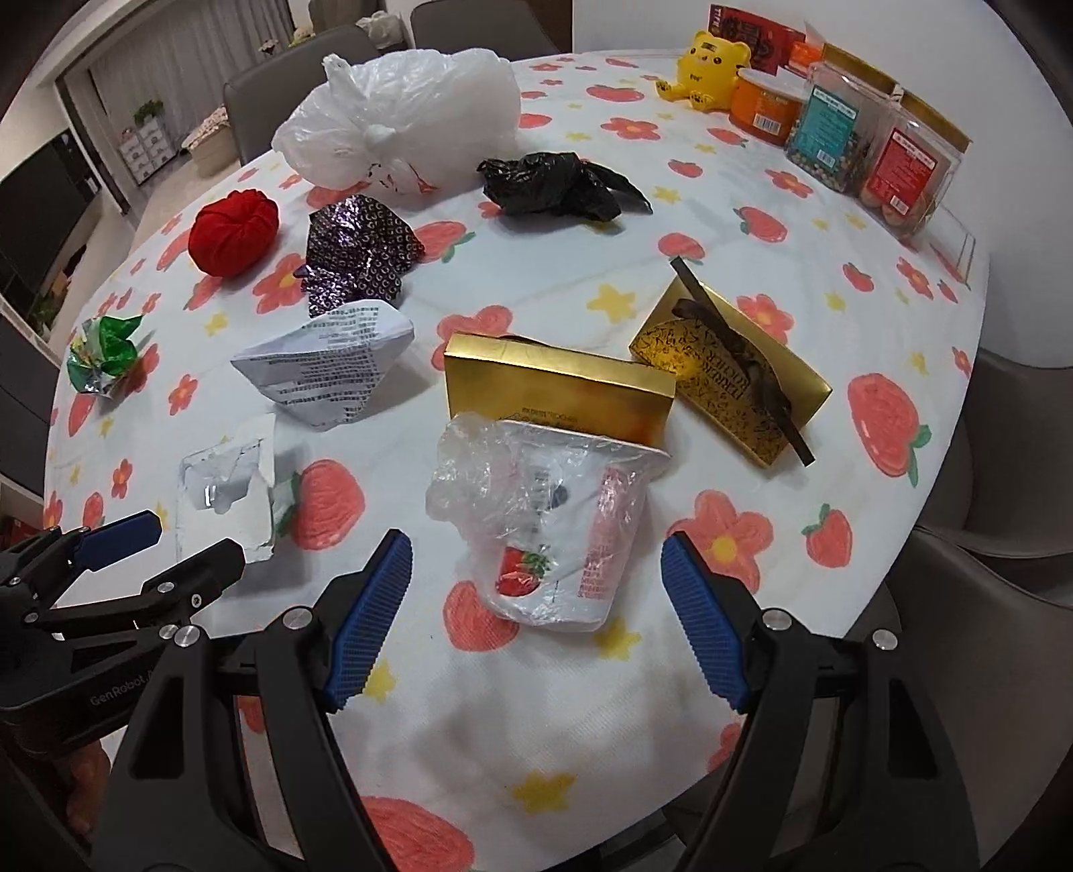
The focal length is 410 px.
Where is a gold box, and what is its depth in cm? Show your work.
Location: (556, 389)
Opposite edges: (444, 371), (671, 405)
Apparent size = sqrt((671 - 444)**2 + (405 - 371)**2) = 230 px
True size ~ 9.6 cm
Distance from the camera = focal length * true size / apparent size = 410 * 9.6 / 230 = 17.1 cm
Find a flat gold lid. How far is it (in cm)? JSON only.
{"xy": [730, 382], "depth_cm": 18.3}
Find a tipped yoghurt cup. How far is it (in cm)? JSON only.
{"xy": [571, 529], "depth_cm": 13.4}
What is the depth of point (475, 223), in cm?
27.7
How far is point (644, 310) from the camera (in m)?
0.236
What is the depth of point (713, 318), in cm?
17.2
